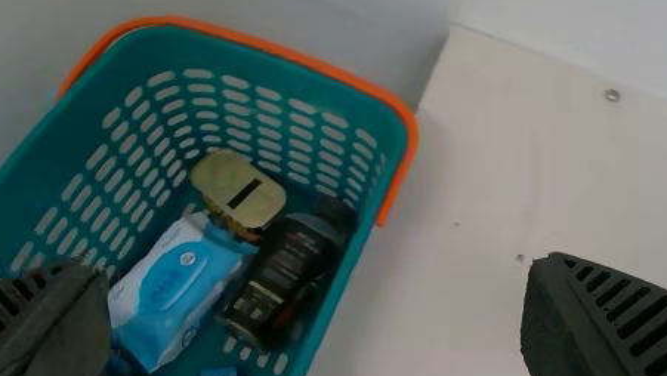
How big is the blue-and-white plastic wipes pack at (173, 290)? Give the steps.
Real size ≈ 14.1 cm
Edge pixels: (122, 345), (227, 234)
Size in the image = √((227 − 122)² + (345 − 234)²) = 153 px
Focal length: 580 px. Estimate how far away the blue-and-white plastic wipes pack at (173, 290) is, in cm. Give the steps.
Distance from the camera = focal length × real size / size in the image = 580 × 14.1 / 153 = 53.5 cm
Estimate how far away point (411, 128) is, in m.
0.45
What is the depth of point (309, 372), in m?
0.42
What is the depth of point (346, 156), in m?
0.55
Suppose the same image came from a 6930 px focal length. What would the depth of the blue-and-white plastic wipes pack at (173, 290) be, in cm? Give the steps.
Distance from the camera = focal length × real size / size in the image = 6930 × 14.1 / 153 = 638.6 cm
